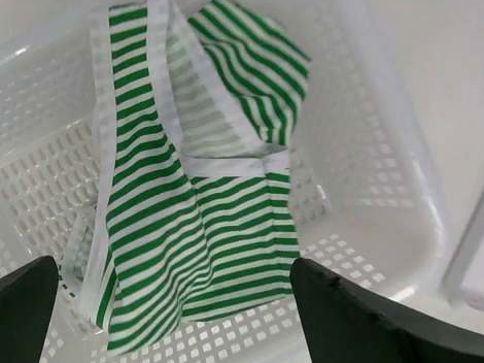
* **end effector to the white basket at column 429, row 199 axial:** 10 cm
